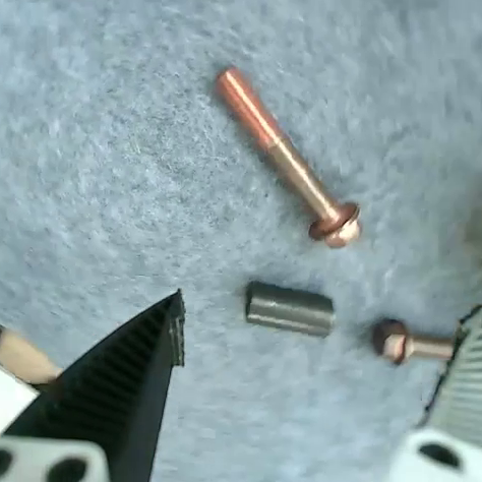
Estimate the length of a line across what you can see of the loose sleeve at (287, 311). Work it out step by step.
True span ≈ 1.7 cm
Edges: (284, 329), (292, 289)
Span in the image = √((292 − 284)² + (329 − 289)²) = 41 px
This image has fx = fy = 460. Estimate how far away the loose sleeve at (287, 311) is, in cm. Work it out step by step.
Depth = focal length × true span / span in the image = 460 × 1.7 / 41 = 19.1 cm
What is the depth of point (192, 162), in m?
0.17
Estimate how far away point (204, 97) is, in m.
0.16
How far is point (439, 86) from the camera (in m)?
0.15
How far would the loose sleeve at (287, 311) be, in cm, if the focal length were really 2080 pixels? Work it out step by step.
Depth = focal length × true span / span in the image = 2080 × 1.7 / 41 = 86.2 cm
